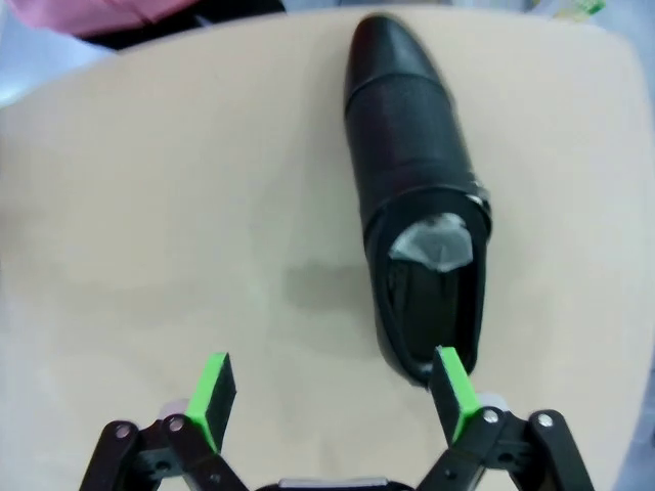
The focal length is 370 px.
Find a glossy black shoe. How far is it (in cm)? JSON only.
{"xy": [424, 204], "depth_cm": 19.5}
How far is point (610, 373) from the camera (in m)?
0.297
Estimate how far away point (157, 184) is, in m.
0.295
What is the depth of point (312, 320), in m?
0.301
